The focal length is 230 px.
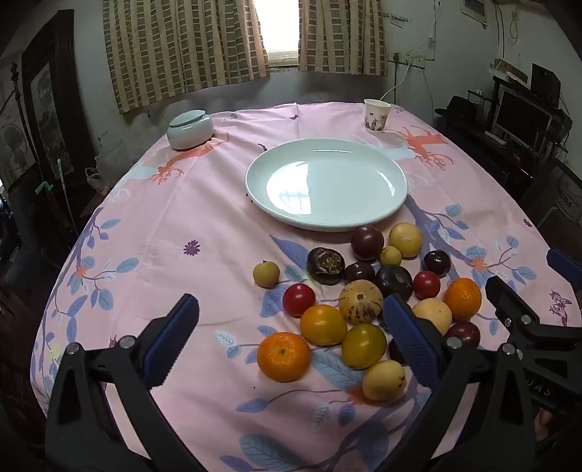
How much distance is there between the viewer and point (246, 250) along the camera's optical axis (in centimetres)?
27.8

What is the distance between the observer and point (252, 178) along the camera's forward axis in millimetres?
346

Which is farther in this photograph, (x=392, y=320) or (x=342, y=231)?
(x=342, y=231)

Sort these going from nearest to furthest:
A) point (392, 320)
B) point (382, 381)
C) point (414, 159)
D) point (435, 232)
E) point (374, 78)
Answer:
point (392, 320) → point (382, 381) → point (435, 232) → point (414, 159) → point (374, 78)

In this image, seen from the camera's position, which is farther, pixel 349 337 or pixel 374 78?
pixel 374 78

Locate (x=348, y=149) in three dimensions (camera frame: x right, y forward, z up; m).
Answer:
(0.112, 0.409, 0.169)

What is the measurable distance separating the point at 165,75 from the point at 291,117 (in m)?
0.902

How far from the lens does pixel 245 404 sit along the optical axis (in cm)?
14.8

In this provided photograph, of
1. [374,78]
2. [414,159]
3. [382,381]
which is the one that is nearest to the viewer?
[382,381]

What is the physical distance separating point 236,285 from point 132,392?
204mm

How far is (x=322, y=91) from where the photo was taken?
41.59 inches

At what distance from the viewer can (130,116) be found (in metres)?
1.004

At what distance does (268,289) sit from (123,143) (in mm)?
1173

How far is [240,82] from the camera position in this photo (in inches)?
36.68

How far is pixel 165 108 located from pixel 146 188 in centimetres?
98.8

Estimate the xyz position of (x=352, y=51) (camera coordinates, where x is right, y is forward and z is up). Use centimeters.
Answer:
(28.4, 75.7, 84.8)

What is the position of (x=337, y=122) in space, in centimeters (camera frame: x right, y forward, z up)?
(13.3, 57.5, 32.2)

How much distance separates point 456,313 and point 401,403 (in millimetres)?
106

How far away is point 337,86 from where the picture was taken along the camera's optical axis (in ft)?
3.372

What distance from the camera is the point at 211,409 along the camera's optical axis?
14.3 cm

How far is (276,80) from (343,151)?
90.7 cm

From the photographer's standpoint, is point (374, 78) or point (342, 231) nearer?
point (342, 231)

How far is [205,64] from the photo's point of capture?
0.808 m
